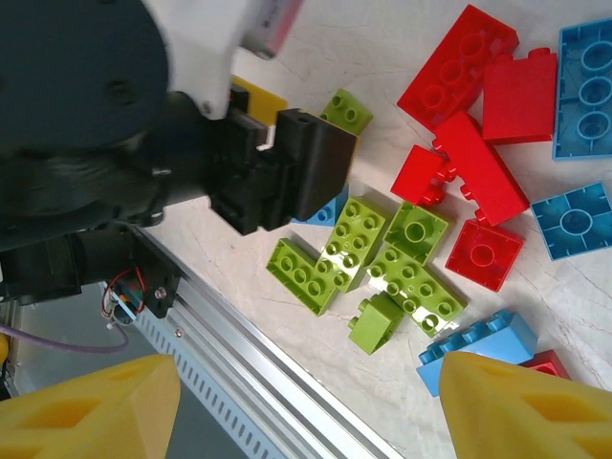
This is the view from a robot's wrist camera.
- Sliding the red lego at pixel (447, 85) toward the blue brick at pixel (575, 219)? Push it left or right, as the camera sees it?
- right
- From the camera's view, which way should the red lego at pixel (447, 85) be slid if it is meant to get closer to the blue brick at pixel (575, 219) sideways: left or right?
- right
